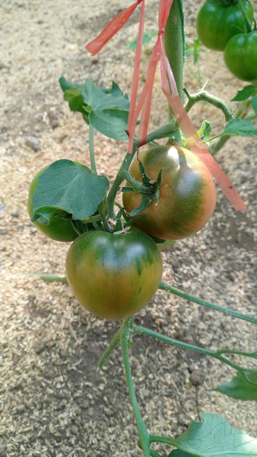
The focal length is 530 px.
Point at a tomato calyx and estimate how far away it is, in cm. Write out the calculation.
Pixel: (146, 196)
Endpoints: (137, 215), (160, 168)
Size in pixels = sqrt((160 - 137)^2 + (215 - 168)^2) = 52 px
Physical size: about 3.6 cm
Distance from the camera = focal length * physical size / size in pixels = 530 * 3.6 / 52 = 36.7 cm
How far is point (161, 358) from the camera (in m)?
0.593
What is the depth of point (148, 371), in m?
0.582
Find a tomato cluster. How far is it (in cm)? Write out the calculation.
Pixel: (133, 250)
Endpoints: (74, 295), (201, 163)
Size in pixels = sqrt((201 - 74)^2 + (295 - 163)^2) = 183 px
Physical size: about 12.9 cm
Distance from the camera = focal length * physical size / size in pixels = 530 * 12.9 / 183 = 37.4 cm
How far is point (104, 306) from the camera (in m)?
0.377
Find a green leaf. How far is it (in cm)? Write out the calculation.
Pixel: (68, 191)
Endpoints: (33, 195), (108, 185)
Size in pixels = sqrt((108 - 33)^2 + (195 - 185)^2) = 76 px
Physical size: about 5.7 cm
Distance from the camera = focal length * physical size / size in pixels = 530 * 5.7 / 76 = 39.8 cm
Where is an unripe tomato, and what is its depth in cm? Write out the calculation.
Pixel: (114, 272)
Endpoints: (66, 271), (161, 273)
Size in pixels = sqrt((161 - 66)^2 + (273 - 271)^2) = 95 px
Physical size: about 6.6 cm
Distance from the camera = focal length * physical size / size in pixels = 530 * 6.6 / 95 = 36.8 cm
